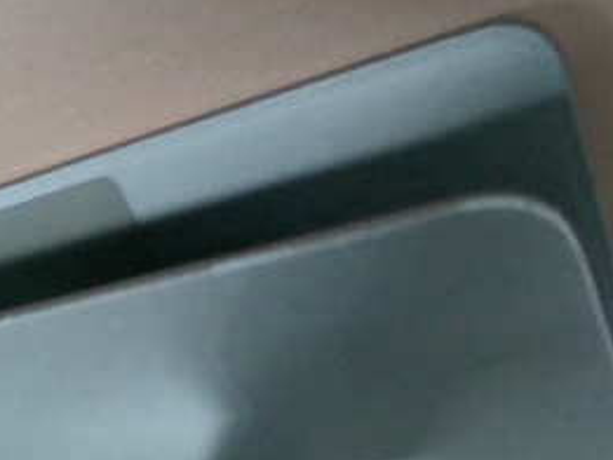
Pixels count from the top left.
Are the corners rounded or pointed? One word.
Rounded
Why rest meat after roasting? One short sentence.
Resting helps the meat keep its juices when it is cut.
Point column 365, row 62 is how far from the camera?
16.3 centimetres.
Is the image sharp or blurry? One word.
Blurry
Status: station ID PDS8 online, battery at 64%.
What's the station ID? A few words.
Station ID PDS8
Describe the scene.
Two smooth, grey-teal panels overlap at a slant against a plain brownish background. A dark shadow lies between them, and a paler greenish-grey patch shows on the rear panel at the left.
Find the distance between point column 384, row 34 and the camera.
16.1 centimetres.
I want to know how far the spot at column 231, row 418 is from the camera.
14.5 centimetres.
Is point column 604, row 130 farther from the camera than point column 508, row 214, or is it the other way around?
Point column 604, row 130.
